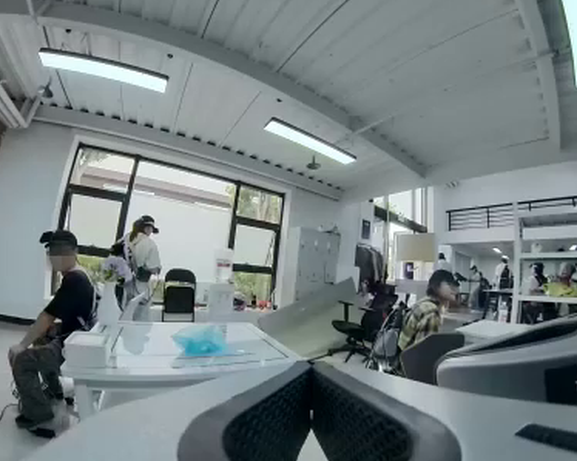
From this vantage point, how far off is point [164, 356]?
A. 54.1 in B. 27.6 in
B.
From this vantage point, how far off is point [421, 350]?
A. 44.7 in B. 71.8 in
A.
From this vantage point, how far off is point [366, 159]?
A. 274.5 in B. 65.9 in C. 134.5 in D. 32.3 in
C.
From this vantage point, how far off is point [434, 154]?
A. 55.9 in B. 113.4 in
B.
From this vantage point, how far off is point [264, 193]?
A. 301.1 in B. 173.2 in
B.
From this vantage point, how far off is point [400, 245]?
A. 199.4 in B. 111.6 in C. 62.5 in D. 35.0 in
A.
